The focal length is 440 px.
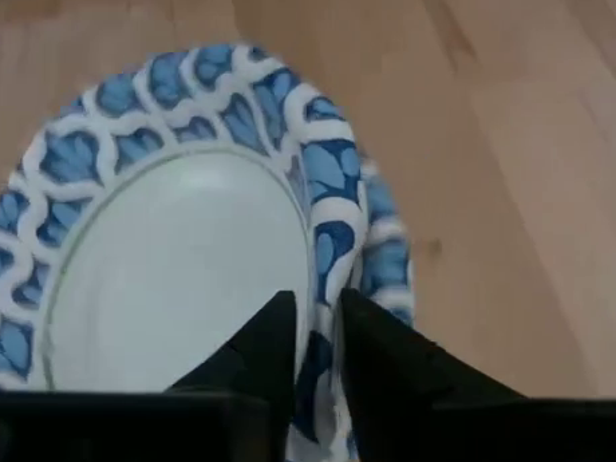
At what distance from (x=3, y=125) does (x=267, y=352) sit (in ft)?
1.046

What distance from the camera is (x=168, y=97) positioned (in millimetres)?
162

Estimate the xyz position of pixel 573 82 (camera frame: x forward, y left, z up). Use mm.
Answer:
(281, -165, 93)

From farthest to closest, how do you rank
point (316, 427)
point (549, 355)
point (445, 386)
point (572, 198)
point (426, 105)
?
point (426, 105) > point (572, 198) > point (549, 355) > point (316, 427) > point (445, 386)

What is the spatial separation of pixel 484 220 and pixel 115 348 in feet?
0.643

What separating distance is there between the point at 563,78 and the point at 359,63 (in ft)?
0.419

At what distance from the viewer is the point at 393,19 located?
0.313 metres

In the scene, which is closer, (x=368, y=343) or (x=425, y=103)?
(x=368, y=343)

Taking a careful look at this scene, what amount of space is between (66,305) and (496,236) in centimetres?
21.2

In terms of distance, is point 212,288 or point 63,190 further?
point 63,190

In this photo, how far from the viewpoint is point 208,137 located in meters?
0.163

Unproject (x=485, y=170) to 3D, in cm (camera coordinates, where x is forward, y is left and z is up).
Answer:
(25.7, -10.2, 3.5)

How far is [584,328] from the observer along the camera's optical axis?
217 mm

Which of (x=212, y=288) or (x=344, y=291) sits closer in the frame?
(x=344, y=291)

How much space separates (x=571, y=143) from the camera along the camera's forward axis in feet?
0.861

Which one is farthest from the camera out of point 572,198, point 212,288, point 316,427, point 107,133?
point 572,198

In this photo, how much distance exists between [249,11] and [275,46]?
4.4cm

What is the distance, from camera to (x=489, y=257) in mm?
235

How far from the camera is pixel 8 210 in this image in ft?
0.543

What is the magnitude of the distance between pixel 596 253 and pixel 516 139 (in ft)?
0.255

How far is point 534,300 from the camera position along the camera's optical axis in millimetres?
224

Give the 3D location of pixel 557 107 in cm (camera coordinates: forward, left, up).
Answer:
(27.4, -15.2, 7.5)

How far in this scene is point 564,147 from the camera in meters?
0.262
